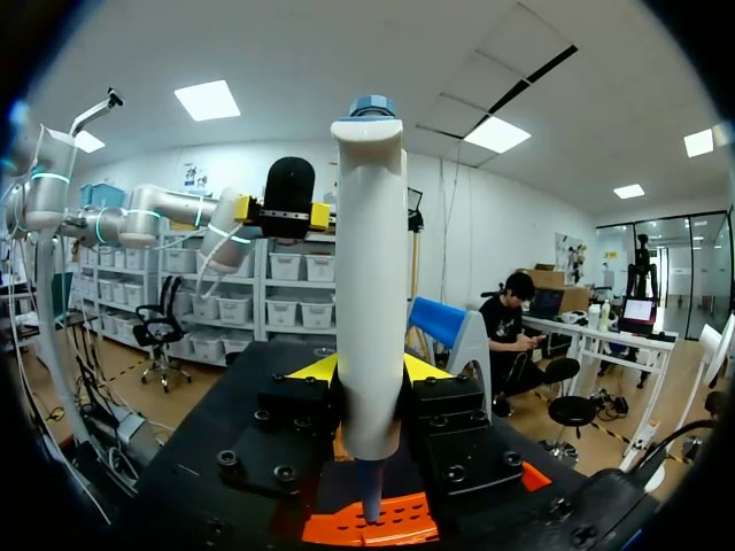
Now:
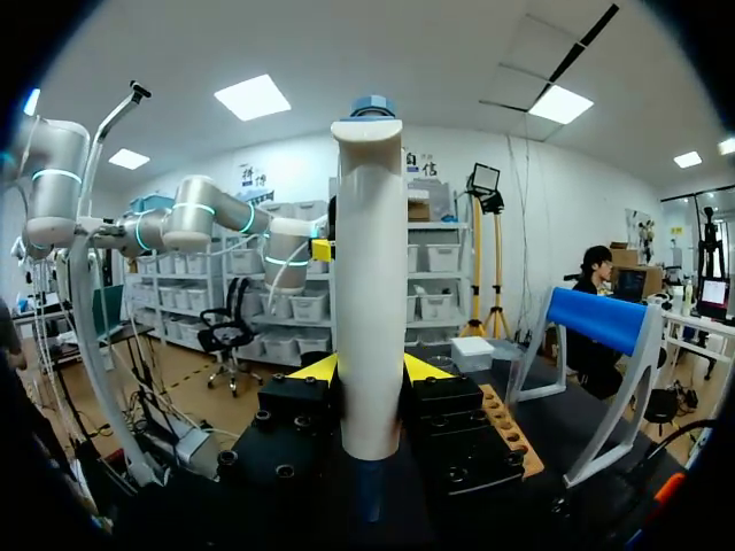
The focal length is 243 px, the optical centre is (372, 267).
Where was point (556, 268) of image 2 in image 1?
[475, 285]
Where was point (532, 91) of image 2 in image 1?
[469, 120]
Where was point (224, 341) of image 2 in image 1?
[157, 336]
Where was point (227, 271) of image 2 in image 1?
[163, 269]
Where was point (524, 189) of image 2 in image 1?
[448, 211]
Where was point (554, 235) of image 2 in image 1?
[475, 255]
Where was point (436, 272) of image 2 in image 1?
hidden
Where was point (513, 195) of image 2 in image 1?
[438, 216]
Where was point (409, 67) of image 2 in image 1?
[353, 89]
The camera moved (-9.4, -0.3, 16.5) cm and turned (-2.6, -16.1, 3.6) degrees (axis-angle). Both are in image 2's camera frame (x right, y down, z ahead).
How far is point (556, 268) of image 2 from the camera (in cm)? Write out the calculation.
Match in image 1: (475, 285)
Lens distortion: too large to triangulate
Estimated depth: about 234.9 cm
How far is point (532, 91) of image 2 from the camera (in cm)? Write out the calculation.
Match in image 1: (469, 120)
Lens distortion: too large to triangulate
Estimated depth: about 142.4 cm
